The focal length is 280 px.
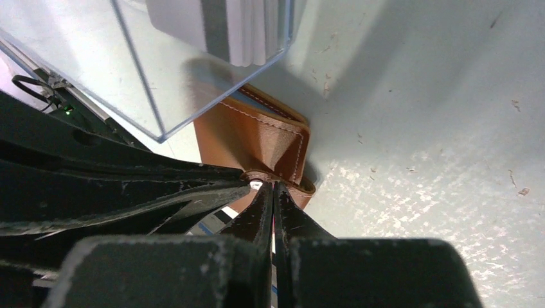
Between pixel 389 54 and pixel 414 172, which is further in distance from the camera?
pixel 414 172

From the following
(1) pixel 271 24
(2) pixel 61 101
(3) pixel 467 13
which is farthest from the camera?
(2) pixel 61 101

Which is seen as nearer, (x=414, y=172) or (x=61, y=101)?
(x=414, y=172)

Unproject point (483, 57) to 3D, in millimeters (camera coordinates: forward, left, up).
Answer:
(74, -56, 27)

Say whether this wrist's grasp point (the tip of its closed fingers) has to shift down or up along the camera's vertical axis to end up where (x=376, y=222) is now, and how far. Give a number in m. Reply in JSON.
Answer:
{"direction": "down", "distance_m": 0.018}

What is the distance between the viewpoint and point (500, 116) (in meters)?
0.080

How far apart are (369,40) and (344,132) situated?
4.0 cm

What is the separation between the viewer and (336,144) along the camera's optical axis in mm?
127

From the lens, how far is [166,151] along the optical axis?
27.2 cm

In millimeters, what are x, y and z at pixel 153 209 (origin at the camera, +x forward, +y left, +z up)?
(117, 52, -23)

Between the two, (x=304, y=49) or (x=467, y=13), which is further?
(x=304, y=49)

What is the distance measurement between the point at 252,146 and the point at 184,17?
6.7 centimetres

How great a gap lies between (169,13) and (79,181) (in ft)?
0.242

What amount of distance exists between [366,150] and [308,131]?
0.027 m

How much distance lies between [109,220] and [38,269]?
0.024m

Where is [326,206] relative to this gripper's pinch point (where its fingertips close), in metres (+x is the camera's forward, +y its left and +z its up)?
(0.011, -0.031, -0.013)

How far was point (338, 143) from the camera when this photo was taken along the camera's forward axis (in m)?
0.125

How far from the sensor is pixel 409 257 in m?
0.033

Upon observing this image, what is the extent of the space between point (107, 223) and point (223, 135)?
71mm

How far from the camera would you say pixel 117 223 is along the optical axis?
111 millimetres

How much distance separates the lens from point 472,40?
73 mm

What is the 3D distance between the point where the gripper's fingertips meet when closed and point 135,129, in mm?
216

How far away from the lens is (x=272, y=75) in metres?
0.126

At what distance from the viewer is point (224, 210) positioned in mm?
260

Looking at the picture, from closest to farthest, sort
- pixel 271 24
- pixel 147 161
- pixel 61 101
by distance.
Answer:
pixel 271 24 < pixel 147 161 < pixel 61 101

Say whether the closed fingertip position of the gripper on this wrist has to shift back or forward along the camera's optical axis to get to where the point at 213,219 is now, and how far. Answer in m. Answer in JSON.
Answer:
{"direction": "forward", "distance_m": 0.138}

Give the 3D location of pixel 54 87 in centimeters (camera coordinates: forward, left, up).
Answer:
(37.5, 30.3, 9.2)
